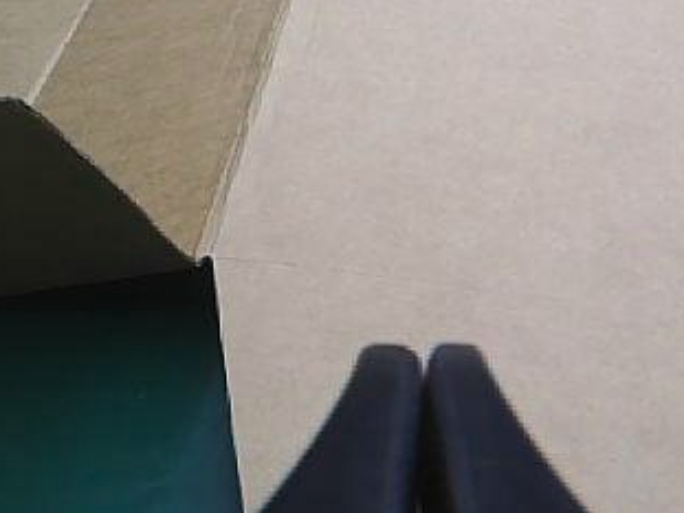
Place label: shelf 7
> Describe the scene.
A plain, pale beige surface fills most of the view, with two dark gripper fingers reaching in from the bottom. On the left, a tan, cardboard-like strip and a dark flap-like shape meet at a corner. Below them is a dark teal area.
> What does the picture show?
It shows a close view of two dark gripper fingers over a pale beige surface, with a tan strip, a dark flap-like shape and a dark teal area on the left.
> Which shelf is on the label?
Shelf 7
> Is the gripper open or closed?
The gripper looks closed or nearly so, with only a thin gap between its two dark fingertips.
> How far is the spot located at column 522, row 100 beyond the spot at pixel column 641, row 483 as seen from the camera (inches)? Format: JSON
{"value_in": 3.8}
